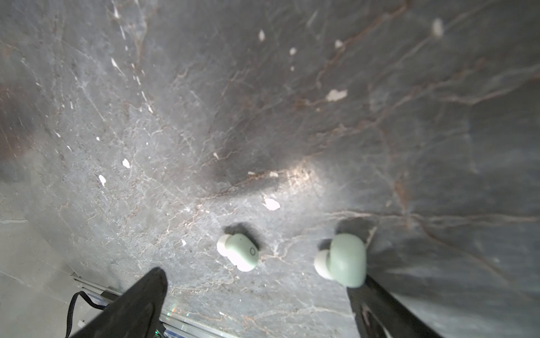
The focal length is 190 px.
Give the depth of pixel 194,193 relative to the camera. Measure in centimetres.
12.0 centimetres.

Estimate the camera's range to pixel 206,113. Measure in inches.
3.5 inches.

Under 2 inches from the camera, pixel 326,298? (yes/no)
No.

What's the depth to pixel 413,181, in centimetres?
6.6 centimetres.

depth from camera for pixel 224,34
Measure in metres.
0.069 metres.

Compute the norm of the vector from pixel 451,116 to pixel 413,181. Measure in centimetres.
2.2 centimetres.

